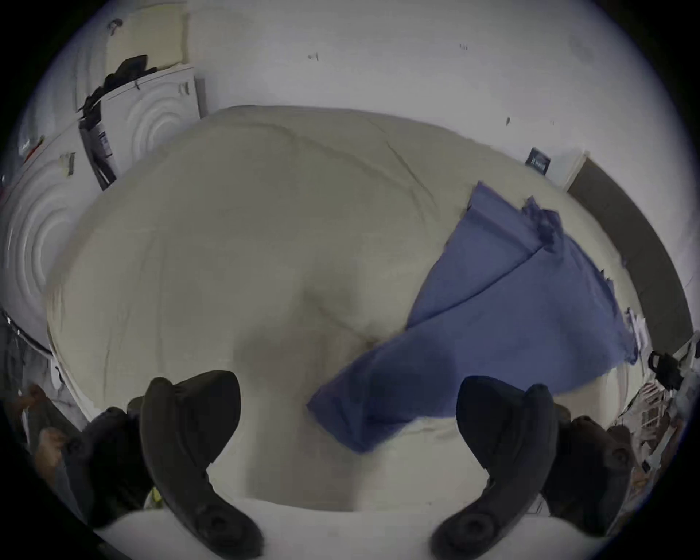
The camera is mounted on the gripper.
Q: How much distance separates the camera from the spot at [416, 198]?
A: 10.5 inches.
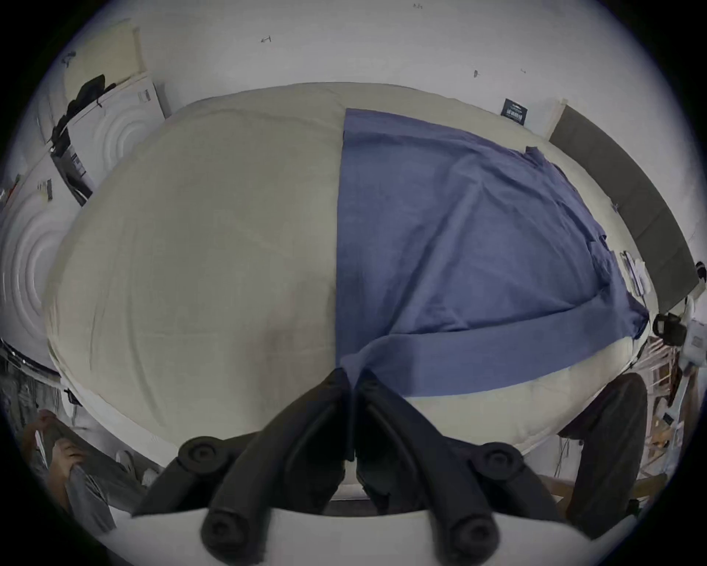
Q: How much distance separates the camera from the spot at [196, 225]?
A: 7.0 inches.
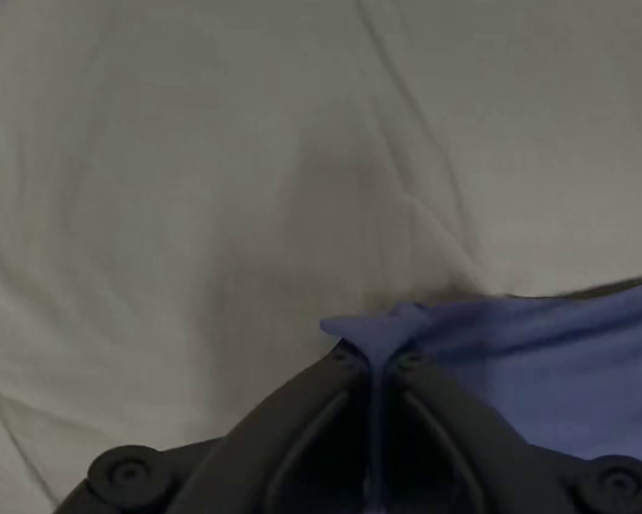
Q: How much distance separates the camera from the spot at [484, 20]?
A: 6.3 inches.
